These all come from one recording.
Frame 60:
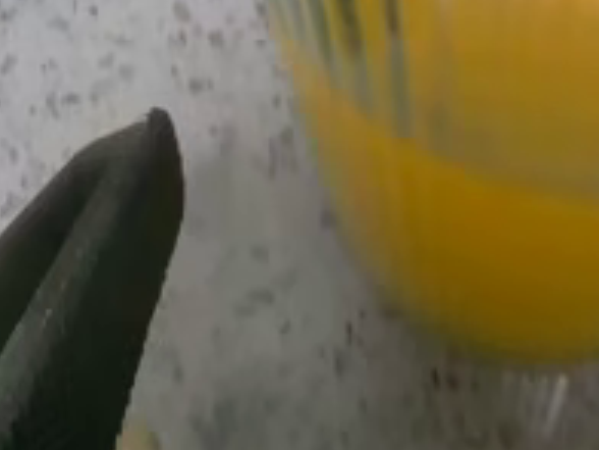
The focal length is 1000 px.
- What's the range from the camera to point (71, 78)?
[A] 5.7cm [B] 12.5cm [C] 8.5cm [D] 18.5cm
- [D] 18.5cm
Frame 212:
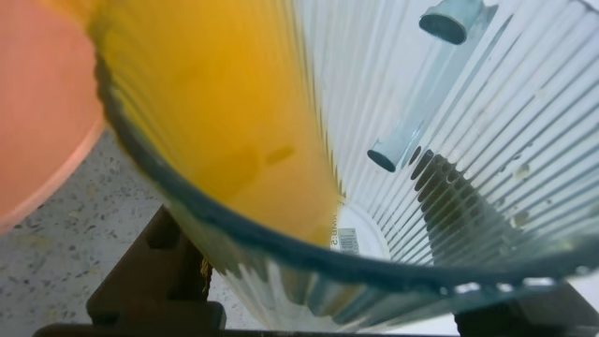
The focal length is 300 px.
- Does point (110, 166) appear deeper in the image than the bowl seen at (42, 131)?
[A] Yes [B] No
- [A] Yes
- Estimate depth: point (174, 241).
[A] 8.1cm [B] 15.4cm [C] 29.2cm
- [A] 8.1cm
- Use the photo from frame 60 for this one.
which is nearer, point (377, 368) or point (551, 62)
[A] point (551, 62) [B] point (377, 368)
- [A] point (551, 62)
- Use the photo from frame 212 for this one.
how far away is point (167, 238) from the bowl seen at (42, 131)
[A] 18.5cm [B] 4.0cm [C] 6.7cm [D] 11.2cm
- [B] 4.0cm
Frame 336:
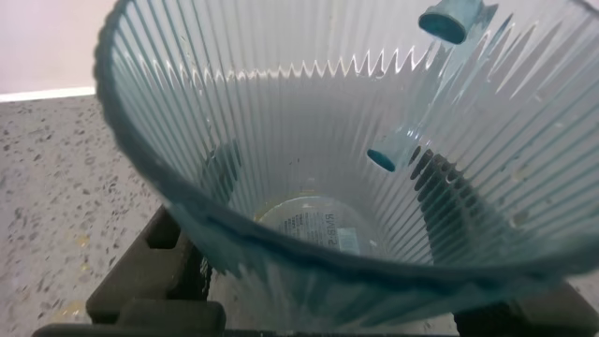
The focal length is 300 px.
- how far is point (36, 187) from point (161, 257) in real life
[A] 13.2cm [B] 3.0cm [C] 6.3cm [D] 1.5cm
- [A] 13.2cm
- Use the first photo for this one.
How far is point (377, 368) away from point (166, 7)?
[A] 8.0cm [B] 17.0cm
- [A] 8.0cm
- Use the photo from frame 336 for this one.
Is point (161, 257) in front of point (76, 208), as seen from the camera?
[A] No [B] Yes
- [B] Yes
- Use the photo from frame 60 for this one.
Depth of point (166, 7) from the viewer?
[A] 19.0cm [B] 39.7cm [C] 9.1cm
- [A] 19.0cm
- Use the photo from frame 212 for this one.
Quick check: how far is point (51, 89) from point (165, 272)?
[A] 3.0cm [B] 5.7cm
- [B] 5.7cm
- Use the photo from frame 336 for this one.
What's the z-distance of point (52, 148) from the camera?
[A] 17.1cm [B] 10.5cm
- [A] 17.1cm
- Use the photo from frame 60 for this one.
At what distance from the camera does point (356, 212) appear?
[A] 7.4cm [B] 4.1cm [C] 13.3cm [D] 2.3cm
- [C] 13.3cm
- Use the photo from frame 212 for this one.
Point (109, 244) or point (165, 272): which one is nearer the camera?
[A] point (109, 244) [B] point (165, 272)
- [B] point (165, 272)
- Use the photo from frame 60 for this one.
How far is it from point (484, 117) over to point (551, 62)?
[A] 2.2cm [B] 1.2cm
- [B] 1.2cm
